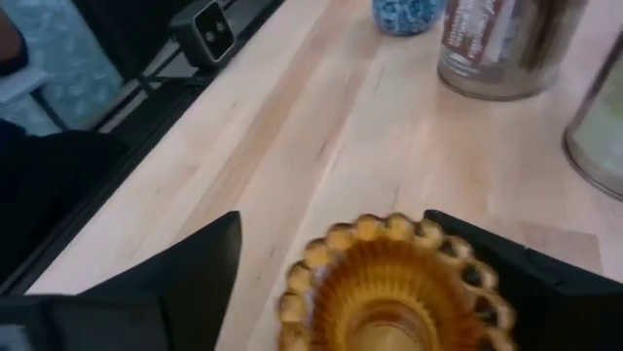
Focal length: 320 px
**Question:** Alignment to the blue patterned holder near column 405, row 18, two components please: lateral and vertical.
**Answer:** About 71mm to the right and 86mm up.

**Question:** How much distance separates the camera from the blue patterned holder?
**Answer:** Looks like 269mm.

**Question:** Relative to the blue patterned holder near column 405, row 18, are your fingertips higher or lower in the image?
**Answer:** In the image, the fingertips appear lower than the blue patterned holder near column 405, row 18.

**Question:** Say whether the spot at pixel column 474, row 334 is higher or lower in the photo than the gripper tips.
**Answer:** In the photo, the spot at pixel column 474, row 334 appears lower than the gripper tips.

